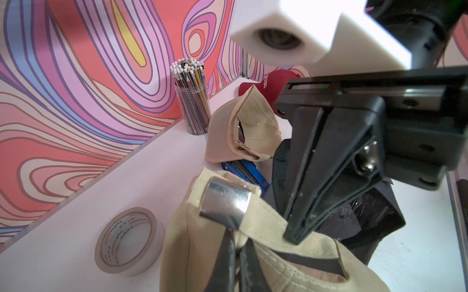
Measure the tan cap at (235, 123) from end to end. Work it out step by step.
Physical size ~ 19.9 cm
Endpoints: (209, 124), (277, 123)
Apparent size = sqrt((277 - 209)**2 + (124 - 123)**2) = 68 px
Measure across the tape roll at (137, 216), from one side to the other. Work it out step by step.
Physical size ~ 10.4 cm
Endpoints: (108, 223), (150, 265)
Apparent size = sqrt((150 - 108)**2 + (265 - 223)**2) = 59 px
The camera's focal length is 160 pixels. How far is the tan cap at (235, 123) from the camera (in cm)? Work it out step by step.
Distance = focal length * physical size / apparent size = 160 * 19.9 / 68 = 46.8 cm
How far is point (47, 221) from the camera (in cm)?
34.9
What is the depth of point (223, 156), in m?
0.407
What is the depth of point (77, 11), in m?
0.309
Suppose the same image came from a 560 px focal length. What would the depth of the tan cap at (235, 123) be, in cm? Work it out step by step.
Distance = focal length * physical size / apparent size = 560 * 19.9 / 68 = 163.9 cm
